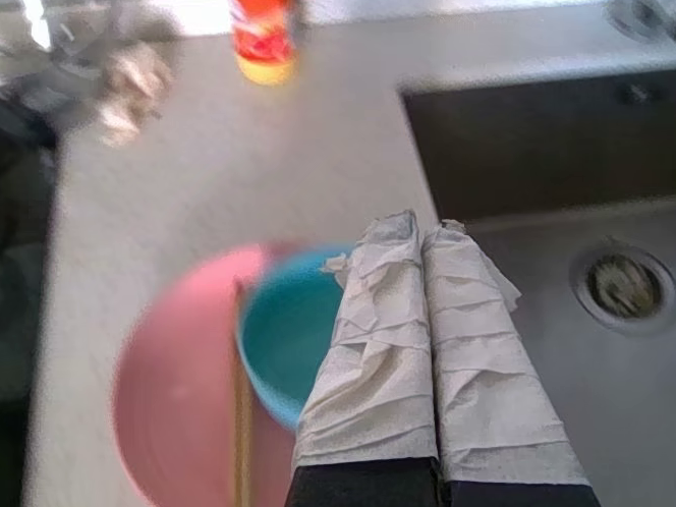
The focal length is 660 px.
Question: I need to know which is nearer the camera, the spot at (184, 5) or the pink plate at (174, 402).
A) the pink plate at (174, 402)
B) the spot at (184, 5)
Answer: A

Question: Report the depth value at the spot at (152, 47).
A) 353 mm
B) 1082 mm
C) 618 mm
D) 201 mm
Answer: C

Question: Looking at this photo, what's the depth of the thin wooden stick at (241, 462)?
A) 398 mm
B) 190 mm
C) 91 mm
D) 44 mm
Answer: A

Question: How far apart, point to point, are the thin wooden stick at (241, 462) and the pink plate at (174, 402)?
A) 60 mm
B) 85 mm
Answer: A

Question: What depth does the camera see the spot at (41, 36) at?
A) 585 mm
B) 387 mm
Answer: A

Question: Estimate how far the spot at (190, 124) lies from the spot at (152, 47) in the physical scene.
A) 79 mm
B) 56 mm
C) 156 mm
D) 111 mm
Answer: D

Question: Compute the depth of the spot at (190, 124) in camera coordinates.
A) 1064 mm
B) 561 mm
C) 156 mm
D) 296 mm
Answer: B

